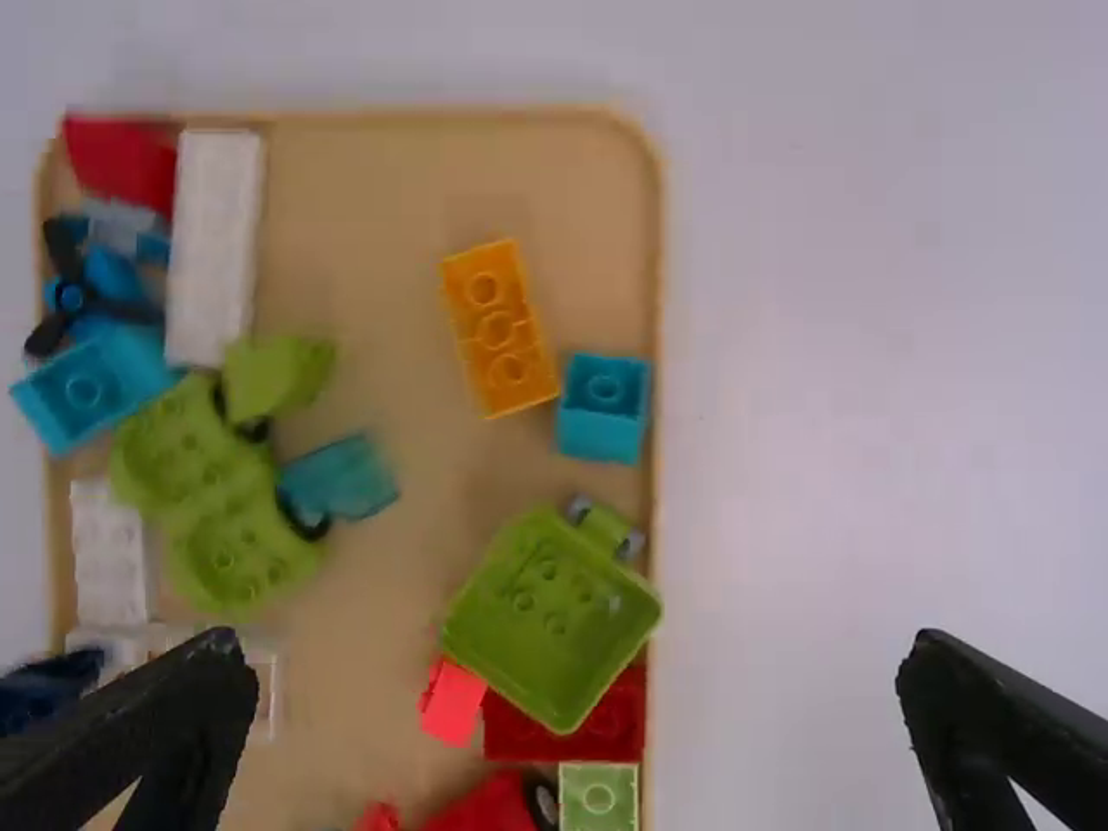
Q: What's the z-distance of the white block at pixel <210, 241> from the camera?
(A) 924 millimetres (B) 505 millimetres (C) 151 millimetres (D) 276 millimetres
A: D
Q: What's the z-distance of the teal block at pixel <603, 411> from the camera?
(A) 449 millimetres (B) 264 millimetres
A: B
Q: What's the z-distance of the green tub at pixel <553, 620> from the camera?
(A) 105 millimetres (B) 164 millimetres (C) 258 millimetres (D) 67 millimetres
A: C
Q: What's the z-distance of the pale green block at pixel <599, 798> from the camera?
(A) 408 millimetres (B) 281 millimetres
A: B
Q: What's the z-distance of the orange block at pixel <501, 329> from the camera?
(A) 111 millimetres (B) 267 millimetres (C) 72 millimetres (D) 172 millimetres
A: B
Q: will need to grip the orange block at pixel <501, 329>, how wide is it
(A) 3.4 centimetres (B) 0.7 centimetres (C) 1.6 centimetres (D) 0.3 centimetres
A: A
